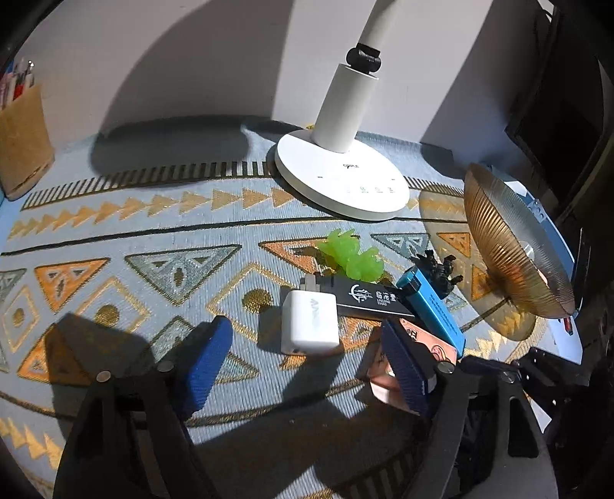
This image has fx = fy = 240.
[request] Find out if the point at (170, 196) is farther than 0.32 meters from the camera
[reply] no
